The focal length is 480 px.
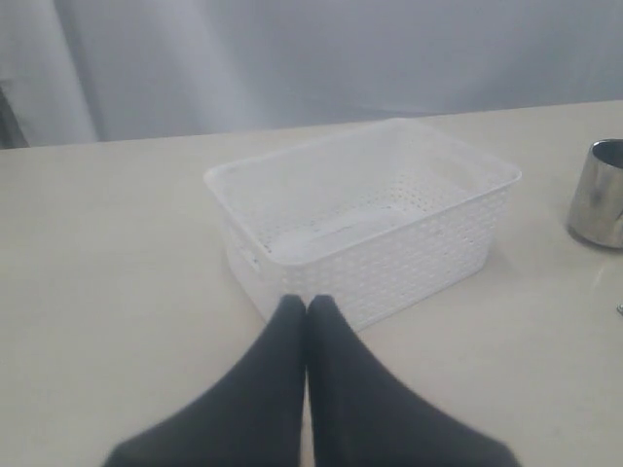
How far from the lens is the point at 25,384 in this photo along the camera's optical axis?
1.128ft

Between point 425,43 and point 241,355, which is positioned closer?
point 241,355

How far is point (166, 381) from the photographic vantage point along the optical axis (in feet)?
1.121

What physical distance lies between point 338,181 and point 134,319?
0.228m

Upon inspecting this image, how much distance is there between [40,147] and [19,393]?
0.472 m

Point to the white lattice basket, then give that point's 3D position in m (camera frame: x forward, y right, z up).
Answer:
(365, 208), at (0.521, 0.061, 0.004)

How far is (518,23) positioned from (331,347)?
0.859 metres

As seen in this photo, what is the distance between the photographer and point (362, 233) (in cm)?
48.6

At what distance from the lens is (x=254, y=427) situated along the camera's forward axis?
0.201 ft

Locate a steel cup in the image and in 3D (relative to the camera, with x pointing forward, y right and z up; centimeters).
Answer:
(599,193), at (43.3, 25.9, 1.7)

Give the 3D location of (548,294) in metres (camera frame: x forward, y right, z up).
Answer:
(0.400, 0.197, -0.068)

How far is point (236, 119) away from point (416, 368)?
0.591 meters

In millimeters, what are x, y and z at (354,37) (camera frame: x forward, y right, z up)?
(779, 73, 283)

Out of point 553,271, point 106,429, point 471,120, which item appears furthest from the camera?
point 471,120

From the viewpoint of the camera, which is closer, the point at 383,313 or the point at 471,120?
the point at 383,313

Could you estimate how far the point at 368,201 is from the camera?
1.713ft

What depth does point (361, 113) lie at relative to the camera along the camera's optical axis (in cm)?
85.6

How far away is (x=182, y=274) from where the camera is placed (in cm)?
44.2

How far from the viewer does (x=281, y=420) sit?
0.066 m
